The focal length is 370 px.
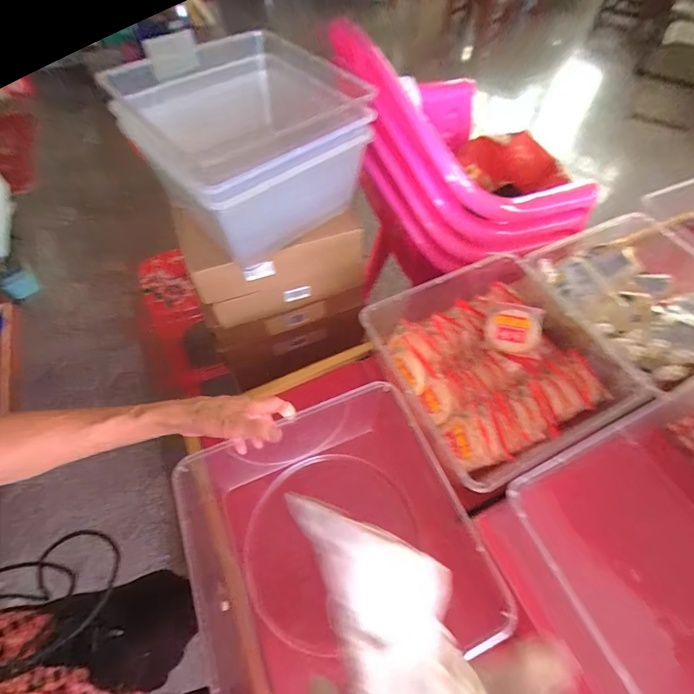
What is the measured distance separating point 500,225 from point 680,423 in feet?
1.69

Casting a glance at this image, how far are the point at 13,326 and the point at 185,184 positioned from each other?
1423mm

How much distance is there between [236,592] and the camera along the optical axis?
1.588ft

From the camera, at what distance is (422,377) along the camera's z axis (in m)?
0.56

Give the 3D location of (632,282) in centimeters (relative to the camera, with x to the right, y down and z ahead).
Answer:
(50.8, -11.6, 65.2)

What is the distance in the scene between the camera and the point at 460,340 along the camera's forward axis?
0.62 m

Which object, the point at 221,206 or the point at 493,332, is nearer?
the point at 221,206

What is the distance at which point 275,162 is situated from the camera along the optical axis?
1.584 ft

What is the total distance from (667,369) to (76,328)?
1737 millimetres

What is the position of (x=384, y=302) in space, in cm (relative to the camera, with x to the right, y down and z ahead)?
(5.8, -6.9, 57.0)

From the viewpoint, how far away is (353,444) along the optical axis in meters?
0.59

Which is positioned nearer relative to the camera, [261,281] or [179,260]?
[261,281]

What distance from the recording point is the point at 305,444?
1.939 feet

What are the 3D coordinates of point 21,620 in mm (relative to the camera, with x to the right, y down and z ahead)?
(-328, 276, 370)

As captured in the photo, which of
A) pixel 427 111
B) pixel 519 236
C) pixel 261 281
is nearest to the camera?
pixel 261 281

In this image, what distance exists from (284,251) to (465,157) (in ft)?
2.81

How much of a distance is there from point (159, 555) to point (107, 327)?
82.0cm

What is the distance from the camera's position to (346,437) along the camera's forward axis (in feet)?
1.94

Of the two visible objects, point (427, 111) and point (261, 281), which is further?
point (427, 111)

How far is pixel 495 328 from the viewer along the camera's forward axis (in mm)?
600

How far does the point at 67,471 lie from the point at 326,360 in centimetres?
103.6

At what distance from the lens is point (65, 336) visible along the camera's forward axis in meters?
1.42

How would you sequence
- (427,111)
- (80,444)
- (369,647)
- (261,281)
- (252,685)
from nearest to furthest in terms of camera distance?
(369,647) → (80,444) → (252,685) → (261,281) → (427,111)
